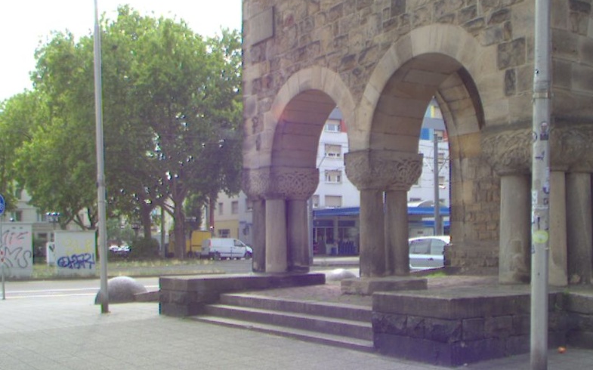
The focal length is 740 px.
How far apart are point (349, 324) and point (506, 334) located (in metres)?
2.13

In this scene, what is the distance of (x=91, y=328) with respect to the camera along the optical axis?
1136 cm

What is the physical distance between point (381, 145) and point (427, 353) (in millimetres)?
4364

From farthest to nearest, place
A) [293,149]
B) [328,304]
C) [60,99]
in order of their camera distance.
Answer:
[60,99]
[293,149]
[328,304]

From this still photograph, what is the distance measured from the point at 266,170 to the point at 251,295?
2.45 meters

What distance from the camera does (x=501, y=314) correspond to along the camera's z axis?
24.6 feet

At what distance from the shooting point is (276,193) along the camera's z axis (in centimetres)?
1335

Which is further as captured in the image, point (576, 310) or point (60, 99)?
point (60, 99)

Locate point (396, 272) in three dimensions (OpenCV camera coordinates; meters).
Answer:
(1.53, 1.29, 11.31)

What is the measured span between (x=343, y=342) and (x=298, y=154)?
5511 millimetres

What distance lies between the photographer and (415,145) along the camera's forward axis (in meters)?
11.5

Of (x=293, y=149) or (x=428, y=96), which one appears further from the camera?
(x=293, y=149)

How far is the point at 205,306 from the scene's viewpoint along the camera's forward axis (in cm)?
1225

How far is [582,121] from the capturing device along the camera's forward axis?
858 cm

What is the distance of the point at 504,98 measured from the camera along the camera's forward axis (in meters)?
8.94

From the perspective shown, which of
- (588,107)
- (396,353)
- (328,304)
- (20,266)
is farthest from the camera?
(20,266)

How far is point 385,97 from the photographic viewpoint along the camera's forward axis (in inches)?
430

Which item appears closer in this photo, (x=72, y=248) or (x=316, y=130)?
(x=316, y=130)

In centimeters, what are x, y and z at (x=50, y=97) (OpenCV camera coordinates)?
(-2340, -799, 7173)

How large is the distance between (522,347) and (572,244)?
5.44 ft

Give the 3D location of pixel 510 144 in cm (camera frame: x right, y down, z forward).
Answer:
(251, -44, 877)

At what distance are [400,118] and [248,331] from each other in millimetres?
3797

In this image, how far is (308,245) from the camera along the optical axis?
1375 centimetres
